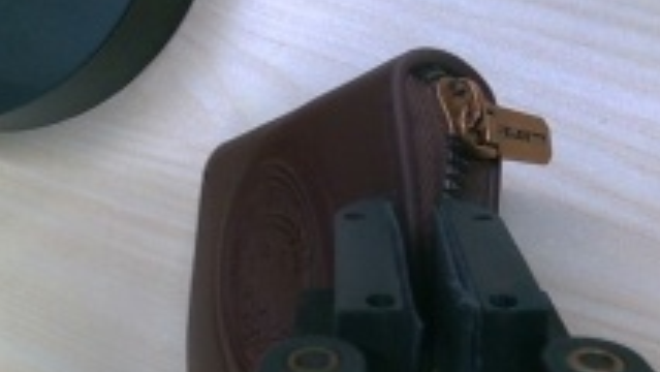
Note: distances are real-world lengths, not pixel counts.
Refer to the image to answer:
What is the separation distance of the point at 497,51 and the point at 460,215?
0.101 meters

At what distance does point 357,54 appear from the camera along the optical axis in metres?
0.202

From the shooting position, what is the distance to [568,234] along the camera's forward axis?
19.1cm

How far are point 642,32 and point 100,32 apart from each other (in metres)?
0.162

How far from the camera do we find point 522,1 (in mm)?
193

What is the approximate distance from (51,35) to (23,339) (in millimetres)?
99

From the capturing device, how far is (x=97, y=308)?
218 mm

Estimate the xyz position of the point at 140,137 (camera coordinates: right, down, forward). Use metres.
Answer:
(-0.059, -0.015, 0.215)

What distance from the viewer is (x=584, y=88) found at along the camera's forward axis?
0.624 ft

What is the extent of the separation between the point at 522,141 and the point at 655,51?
2.73 inches

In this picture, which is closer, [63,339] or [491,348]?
[491,348]

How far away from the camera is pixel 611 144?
7.42 inches

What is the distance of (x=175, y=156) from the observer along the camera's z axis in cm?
21.3

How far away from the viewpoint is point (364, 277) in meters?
0.085

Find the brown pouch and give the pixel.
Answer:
[277,246]

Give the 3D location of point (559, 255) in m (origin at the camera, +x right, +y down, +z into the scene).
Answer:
(0.066, 0.020, 0.191)

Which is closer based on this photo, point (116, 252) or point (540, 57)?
point (540, 57)

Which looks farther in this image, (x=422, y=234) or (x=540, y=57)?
(x=540, y=57)
